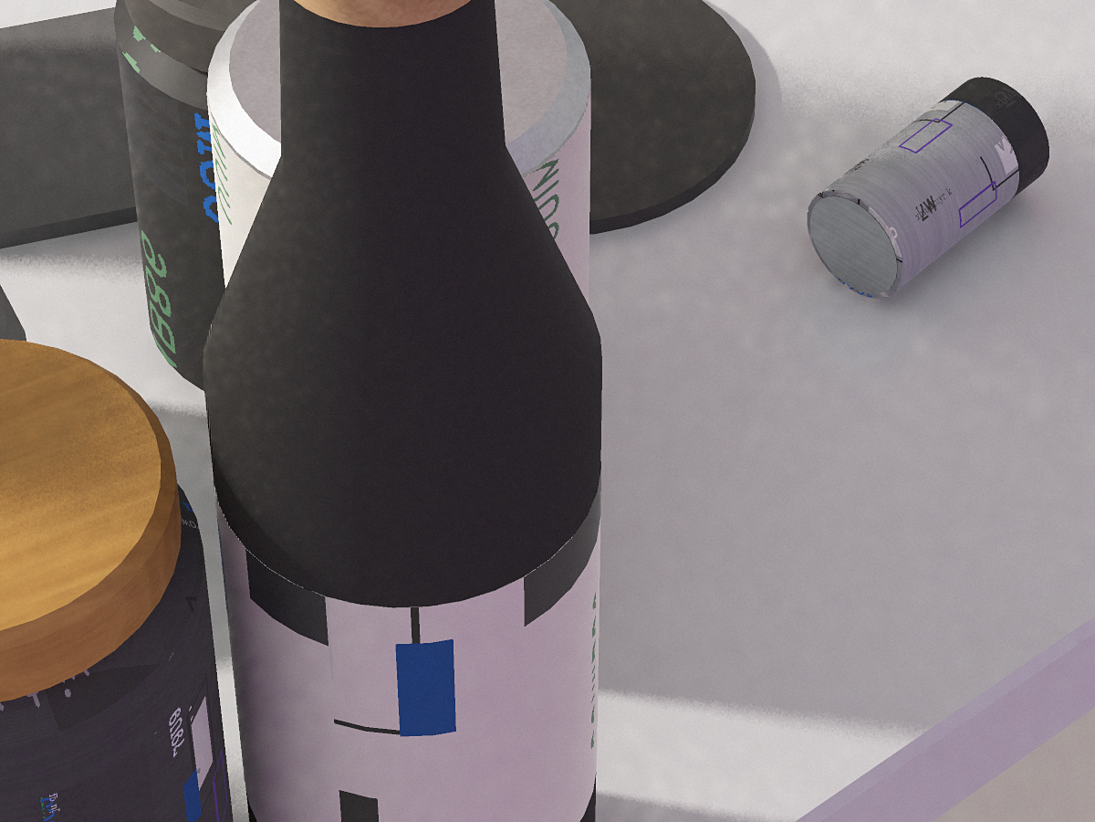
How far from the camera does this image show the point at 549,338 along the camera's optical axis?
0.496 meters

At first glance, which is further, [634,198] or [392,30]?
[634,198]

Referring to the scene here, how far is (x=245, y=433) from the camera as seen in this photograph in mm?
499

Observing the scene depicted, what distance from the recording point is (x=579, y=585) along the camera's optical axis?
53.1 centimetres

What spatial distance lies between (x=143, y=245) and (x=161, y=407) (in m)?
0.036

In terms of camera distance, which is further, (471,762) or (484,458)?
(471,762)

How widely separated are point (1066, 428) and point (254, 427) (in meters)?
0.246

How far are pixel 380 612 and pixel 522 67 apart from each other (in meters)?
0.117

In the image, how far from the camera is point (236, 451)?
0.503 meters

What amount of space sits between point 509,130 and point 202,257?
0.110 meters

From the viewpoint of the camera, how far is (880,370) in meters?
0.706

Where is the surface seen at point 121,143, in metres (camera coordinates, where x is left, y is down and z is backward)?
(0.093, -0.058, -0.748)

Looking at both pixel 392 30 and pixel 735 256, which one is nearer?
pixel 392 30

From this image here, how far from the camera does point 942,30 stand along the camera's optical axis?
781 millimetres

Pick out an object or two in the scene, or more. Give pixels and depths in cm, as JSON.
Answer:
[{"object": "battery", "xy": [928, 187], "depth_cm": 70.9}]

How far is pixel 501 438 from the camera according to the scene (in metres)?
0.493

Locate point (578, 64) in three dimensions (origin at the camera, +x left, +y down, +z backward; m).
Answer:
(-0.005, -0.059, -0.588)

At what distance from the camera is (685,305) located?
0.719 metres
